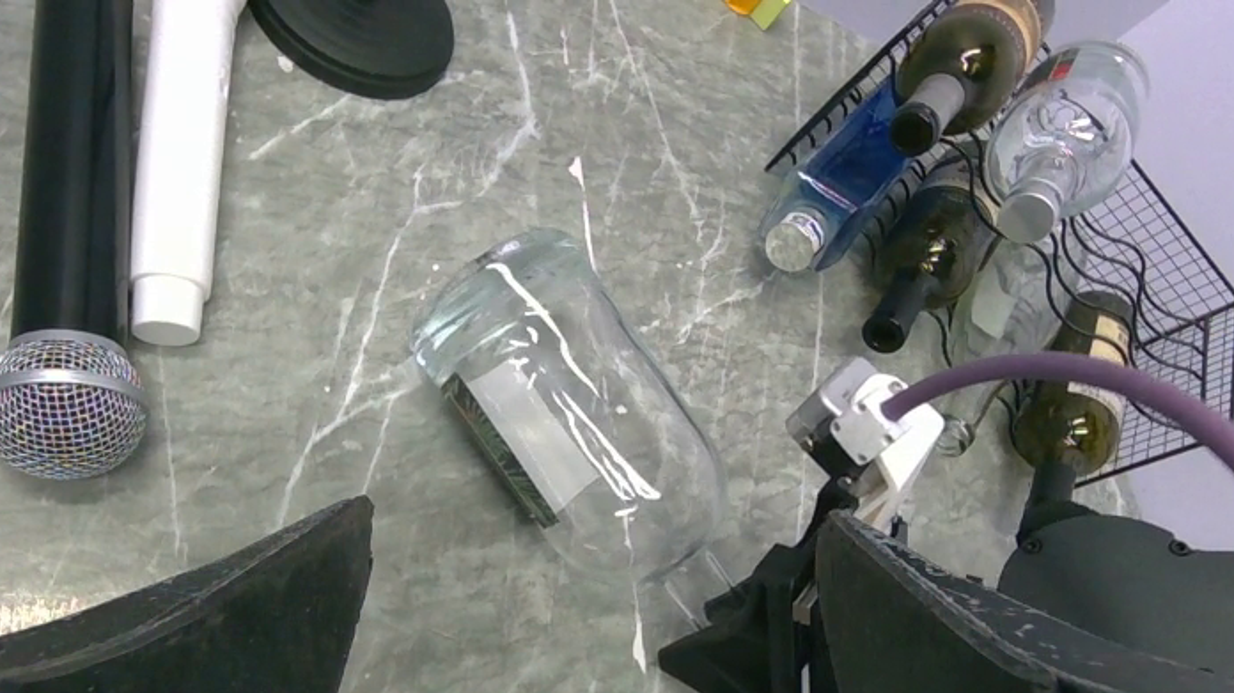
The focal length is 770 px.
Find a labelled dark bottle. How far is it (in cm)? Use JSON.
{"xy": [937, 243], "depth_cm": 56.8}
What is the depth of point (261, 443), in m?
0.333
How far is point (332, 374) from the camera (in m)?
0.361
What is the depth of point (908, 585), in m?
0.103
